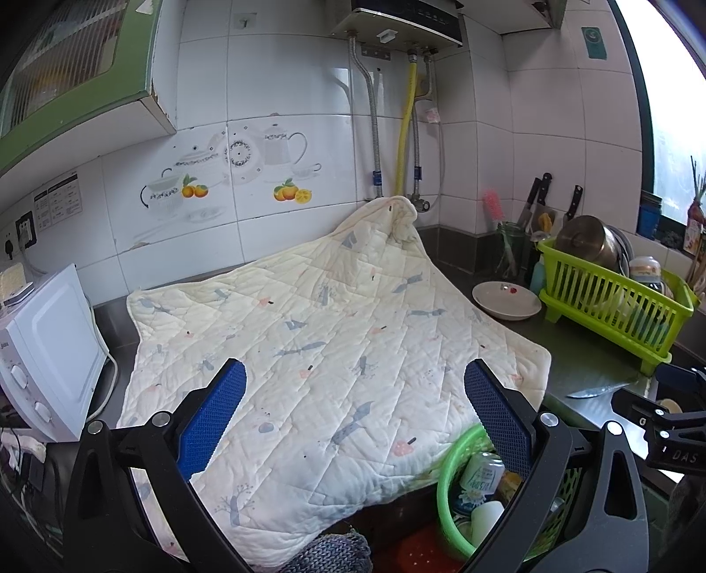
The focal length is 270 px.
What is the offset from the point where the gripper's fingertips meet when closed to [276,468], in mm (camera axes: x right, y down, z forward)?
(-101, 199, 147)

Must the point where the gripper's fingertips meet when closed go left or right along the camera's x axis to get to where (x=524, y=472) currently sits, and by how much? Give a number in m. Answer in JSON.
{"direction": "right", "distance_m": 0.051}

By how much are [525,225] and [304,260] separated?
29.81 inches

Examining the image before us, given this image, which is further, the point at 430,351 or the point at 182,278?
the point at 182,278

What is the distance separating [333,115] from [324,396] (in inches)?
25.65

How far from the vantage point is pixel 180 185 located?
1.631 feet

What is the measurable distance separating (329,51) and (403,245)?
0.581m

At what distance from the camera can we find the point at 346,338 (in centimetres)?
53.1

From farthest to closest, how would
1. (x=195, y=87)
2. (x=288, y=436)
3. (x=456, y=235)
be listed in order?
(x=456, y=235) > (x=195, y=87) > (x=288, y=436)

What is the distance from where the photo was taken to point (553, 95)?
53.6 centimetres

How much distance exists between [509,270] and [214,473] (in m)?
0.883

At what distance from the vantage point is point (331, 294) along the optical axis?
653 mm

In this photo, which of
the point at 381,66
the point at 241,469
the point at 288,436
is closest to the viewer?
the point at 241,469

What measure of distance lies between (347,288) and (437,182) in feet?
1.596

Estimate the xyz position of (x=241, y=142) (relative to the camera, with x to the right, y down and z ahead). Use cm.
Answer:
(-26.6, -33.3, 53.2)

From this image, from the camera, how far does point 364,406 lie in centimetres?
37.6

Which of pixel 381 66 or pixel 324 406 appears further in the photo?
pixel 381 66

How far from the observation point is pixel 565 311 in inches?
18.48

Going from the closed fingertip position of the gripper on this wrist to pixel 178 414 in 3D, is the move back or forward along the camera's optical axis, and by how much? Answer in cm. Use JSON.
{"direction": "back", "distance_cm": 6.3}

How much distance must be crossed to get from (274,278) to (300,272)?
6.6 centimetres

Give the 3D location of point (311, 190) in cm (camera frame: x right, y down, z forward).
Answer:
(-11.3, -24.1, 66.3)

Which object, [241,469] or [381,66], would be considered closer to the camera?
[241,469]

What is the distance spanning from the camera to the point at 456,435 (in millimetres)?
335

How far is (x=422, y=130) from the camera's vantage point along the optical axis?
2.407ft

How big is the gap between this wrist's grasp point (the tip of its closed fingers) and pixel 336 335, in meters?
0.420

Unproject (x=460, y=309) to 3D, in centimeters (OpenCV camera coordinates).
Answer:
(23.9, 5.5, 58.6)

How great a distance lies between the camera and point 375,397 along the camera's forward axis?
39.0 cm
